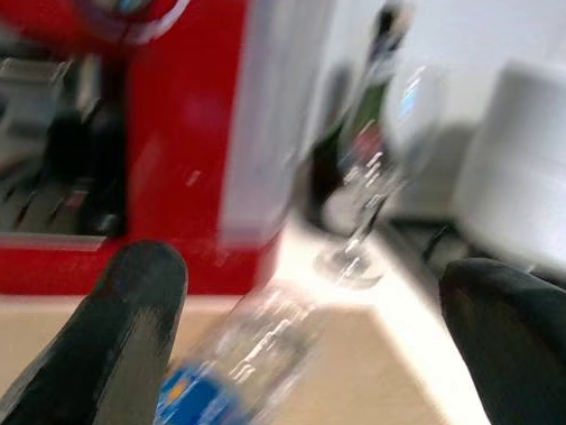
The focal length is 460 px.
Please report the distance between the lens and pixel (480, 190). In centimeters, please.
~44.6 cm
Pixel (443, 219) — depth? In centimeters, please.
~55.2 cm
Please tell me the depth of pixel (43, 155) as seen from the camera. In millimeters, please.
~425 mm
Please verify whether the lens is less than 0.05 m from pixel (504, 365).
no
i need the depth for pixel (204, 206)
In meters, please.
~0.324 m
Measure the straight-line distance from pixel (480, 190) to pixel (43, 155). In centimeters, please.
~41.9 cm
